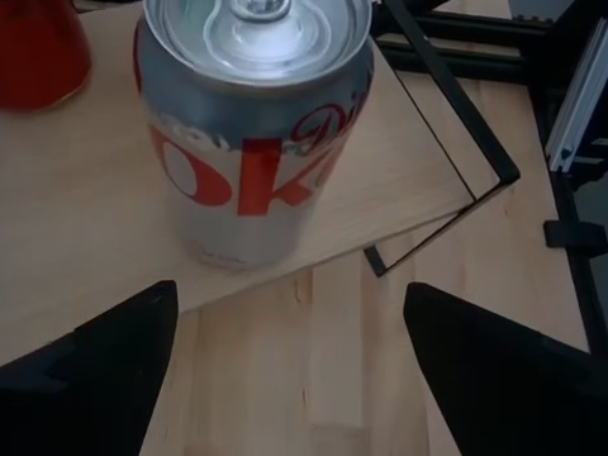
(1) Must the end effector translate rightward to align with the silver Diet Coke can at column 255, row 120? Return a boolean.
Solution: False
